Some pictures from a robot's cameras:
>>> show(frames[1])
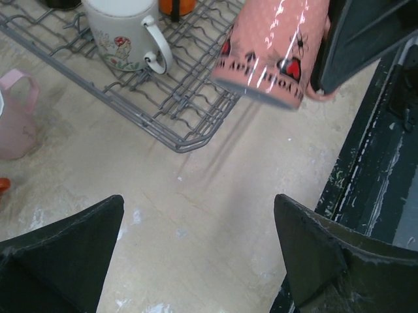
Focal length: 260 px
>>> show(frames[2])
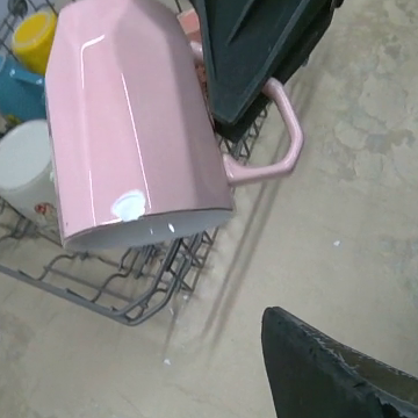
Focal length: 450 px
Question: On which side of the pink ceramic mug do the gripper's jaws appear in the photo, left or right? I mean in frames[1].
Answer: right

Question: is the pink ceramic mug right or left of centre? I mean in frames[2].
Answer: left

